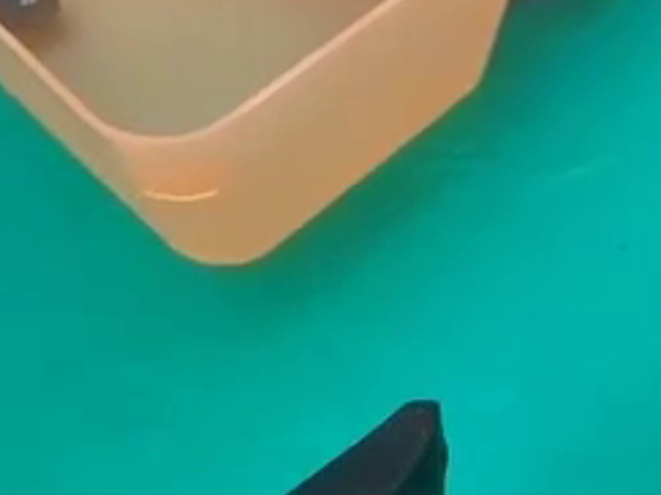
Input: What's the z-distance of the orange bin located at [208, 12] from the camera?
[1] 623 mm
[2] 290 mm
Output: [2]
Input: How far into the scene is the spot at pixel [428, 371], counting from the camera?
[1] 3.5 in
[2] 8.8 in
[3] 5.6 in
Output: [2]
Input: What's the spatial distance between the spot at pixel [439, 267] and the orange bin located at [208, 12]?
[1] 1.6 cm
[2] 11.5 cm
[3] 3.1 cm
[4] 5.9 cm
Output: [2]
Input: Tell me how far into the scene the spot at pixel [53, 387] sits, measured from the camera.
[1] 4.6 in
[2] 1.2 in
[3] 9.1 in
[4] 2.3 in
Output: [3]
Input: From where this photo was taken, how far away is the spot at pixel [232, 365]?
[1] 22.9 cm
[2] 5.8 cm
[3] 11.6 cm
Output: [1]
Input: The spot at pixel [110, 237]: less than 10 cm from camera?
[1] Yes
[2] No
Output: [2]
